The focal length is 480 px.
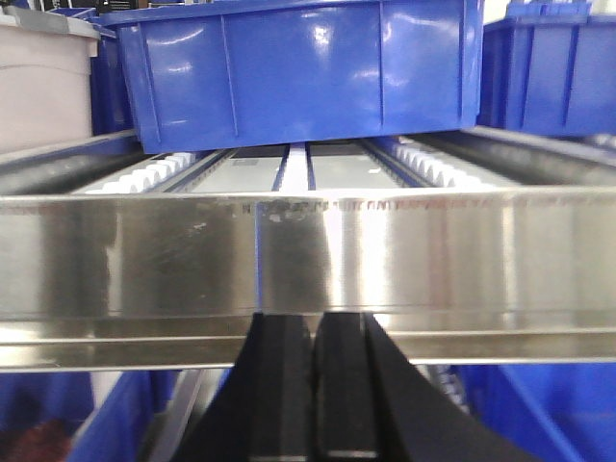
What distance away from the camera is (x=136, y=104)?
594 millimetres

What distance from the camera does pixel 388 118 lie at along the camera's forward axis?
613 millimetres

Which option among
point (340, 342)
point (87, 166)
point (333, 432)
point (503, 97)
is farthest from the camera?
point (503, 97)

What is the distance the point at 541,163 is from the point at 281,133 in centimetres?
30.3

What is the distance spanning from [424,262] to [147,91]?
0.458m

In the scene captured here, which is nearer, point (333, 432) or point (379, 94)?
point (333, 432)

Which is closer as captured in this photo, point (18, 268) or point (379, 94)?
point (18, 268)

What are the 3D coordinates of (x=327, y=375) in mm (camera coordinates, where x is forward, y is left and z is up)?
(88, -3, -29)

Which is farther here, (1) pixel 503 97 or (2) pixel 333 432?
(1) pixel 503 97

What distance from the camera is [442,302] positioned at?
0.258 m

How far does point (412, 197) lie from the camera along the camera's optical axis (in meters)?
0.242

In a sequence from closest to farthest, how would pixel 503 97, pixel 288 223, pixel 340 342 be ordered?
1. pixel 340 342
2. pixel 288 223
3. pixel 503 97

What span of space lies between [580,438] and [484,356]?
2.700 ft

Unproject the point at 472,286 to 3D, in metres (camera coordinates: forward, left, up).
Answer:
(0.255, -0.086, -0.038)

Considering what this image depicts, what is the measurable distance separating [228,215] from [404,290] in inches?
3.97

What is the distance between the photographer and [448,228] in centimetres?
24.9

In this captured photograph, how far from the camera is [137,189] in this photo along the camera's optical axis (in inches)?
17.54

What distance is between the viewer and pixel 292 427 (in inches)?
2.81

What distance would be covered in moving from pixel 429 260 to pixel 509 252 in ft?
0.134

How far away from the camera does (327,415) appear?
77 millimetres

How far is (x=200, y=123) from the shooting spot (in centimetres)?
60.8

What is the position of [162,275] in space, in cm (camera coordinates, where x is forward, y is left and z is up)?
(25.2, 7.6, -3.2)
